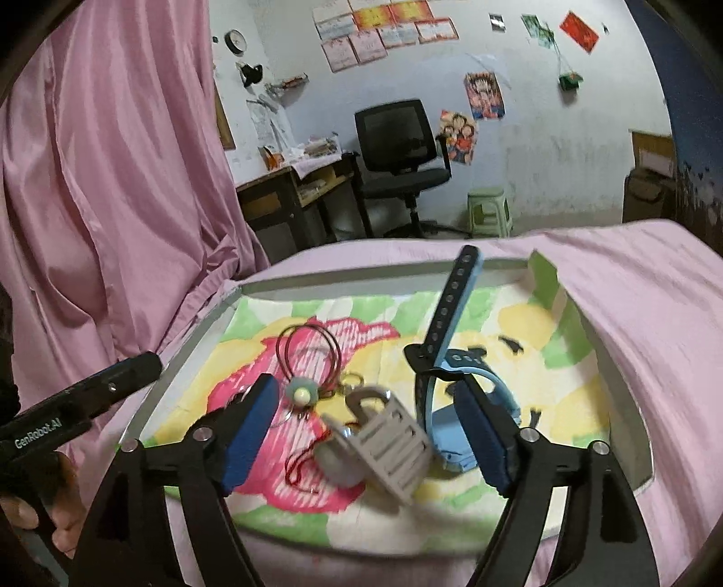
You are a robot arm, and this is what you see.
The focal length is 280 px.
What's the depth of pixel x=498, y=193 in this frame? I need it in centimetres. Roughly 150.4 centimetres.
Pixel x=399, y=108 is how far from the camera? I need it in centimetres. Estimated at 141.1 centimetres.
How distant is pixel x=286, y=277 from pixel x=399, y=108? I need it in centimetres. I get 165.0 centimetres.
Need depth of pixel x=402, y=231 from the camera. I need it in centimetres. Pixel x=402, y=231 sits about 176.9 centimetres away.
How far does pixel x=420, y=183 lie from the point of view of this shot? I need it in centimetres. Estimated at 128.5 centimetres.
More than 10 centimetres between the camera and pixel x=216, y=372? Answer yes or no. Yes
